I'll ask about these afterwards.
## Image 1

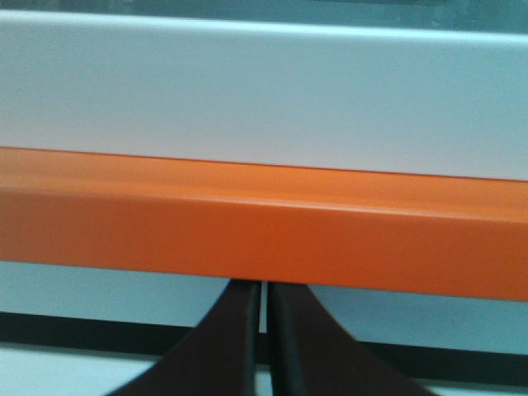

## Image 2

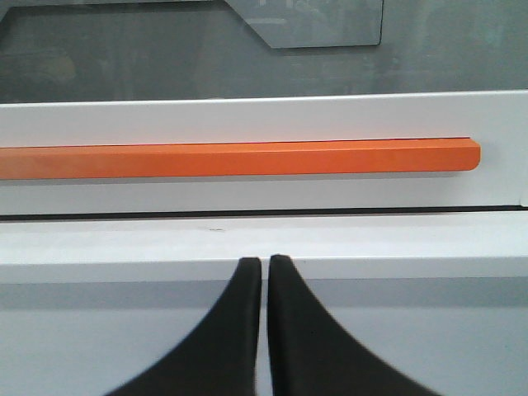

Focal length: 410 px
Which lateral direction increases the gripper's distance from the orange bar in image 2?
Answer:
left
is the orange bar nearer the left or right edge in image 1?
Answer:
right
